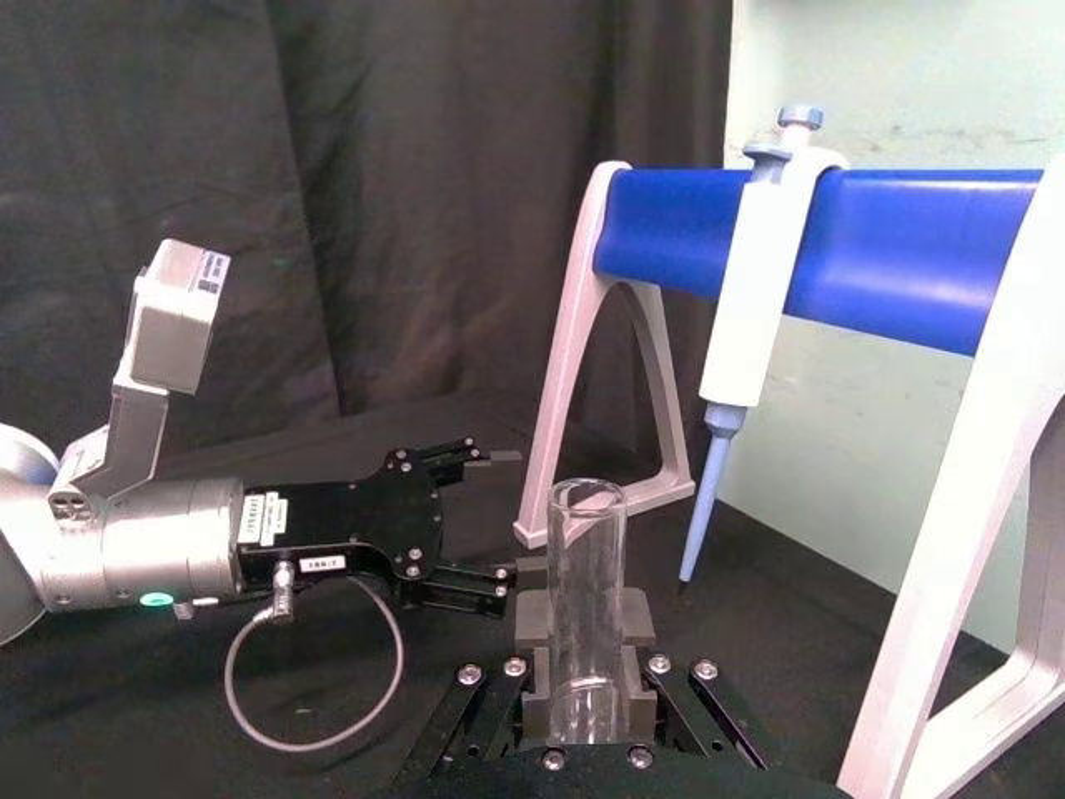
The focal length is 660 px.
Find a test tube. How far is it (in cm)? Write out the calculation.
Pixel: (571, 520)
Opposite edges: (551, 610), (619, 610)
Size in pixels = 619 − 551 = 68 px
True size ≈ 1.4 cm
Depth = focal length × true size / size in pixels = 660 × 1.4 / 68 = 13.6 cm
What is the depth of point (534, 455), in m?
0.498
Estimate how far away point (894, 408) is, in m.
0.728
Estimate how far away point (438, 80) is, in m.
0.700
